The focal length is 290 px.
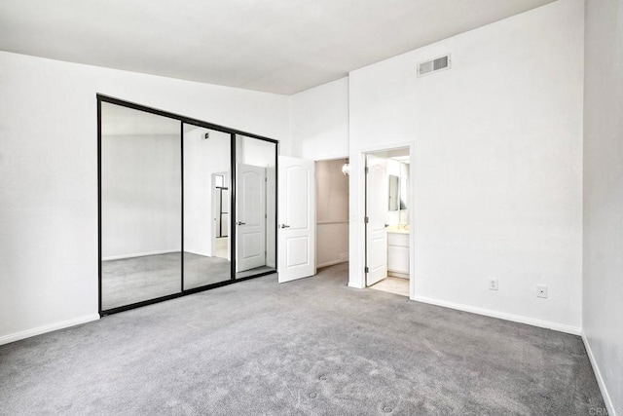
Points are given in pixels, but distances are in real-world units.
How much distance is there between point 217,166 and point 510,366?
4706 mm

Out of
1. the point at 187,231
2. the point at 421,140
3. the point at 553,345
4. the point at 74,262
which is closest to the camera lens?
the point at 553,345

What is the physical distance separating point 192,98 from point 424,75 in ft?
10.5

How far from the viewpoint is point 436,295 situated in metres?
3.70

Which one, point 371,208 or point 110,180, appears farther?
point 371,208

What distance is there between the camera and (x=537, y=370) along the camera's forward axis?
86.8 inches

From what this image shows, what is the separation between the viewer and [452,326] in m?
3.01

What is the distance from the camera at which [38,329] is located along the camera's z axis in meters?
2.89

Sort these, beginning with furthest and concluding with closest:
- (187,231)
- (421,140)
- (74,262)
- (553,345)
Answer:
(187,231) > (421,140) > (74,262) > (553,345)

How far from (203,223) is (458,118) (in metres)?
4.26

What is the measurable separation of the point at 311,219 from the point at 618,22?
13.6 ft

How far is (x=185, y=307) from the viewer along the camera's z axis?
364cm

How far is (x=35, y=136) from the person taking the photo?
289 cm

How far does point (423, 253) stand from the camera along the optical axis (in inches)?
149

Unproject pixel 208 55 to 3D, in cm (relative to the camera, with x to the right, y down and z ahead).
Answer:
(-122, -181, 345)

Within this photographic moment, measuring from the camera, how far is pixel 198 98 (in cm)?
422

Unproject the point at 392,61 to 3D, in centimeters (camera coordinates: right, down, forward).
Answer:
(113, -203, 403)

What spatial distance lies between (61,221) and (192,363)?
212 cm

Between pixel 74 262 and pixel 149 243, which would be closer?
pixel 74 262

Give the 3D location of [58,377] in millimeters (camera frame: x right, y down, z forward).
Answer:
(-1870, 1254, 2150)

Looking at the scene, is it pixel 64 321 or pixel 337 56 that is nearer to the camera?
pixel 64 321

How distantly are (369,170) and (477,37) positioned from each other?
2056 millimetres

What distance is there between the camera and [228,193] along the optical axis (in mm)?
5000
